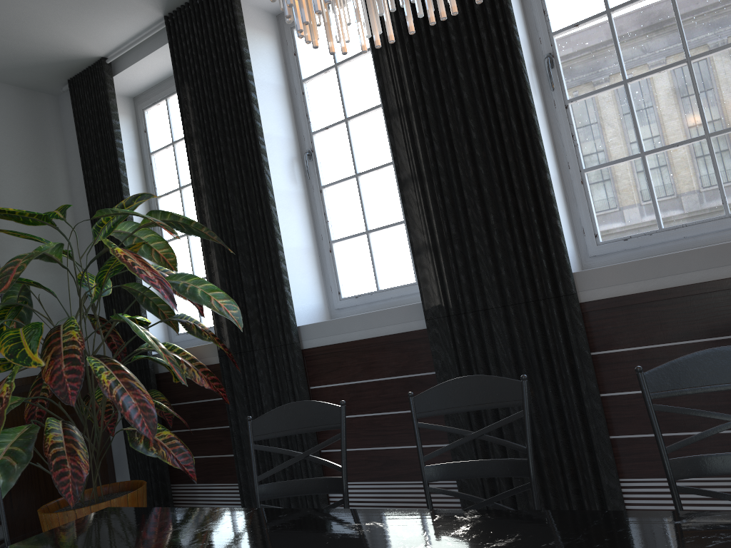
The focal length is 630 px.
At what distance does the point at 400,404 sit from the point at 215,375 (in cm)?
134

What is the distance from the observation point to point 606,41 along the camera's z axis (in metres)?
2.95

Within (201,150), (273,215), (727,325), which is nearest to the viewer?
(727,325)

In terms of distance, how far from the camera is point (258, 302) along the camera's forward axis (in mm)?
3636

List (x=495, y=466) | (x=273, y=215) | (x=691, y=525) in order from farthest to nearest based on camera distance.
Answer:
(x=273, y=215), (x=495, y=466), (x=691, y=525)

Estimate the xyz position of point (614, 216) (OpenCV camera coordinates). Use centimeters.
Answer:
(116, -15, 294)

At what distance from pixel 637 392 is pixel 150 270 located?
2.19m

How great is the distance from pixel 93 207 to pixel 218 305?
186 centimetres

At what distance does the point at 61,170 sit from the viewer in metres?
4.79

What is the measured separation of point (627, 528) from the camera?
3.95 feet

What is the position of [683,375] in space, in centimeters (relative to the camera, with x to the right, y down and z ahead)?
(78, 31, 156)

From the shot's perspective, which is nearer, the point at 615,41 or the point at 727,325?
the point at 727,325

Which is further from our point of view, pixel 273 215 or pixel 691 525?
pixel 273 215

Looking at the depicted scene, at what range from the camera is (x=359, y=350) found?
3326 mm

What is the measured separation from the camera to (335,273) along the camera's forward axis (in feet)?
12.6

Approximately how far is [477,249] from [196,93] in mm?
2090

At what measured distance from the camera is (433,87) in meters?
2.97

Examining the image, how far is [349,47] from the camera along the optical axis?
3.78 meters

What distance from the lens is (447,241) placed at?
9.63 feet

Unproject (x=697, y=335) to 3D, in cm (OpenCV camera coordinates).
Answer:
(128, 33, 243)

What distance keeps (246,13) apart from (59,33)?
123cm

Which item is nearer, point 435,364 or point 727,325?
point 727,325

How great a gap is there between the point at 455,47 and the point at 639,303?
137cm
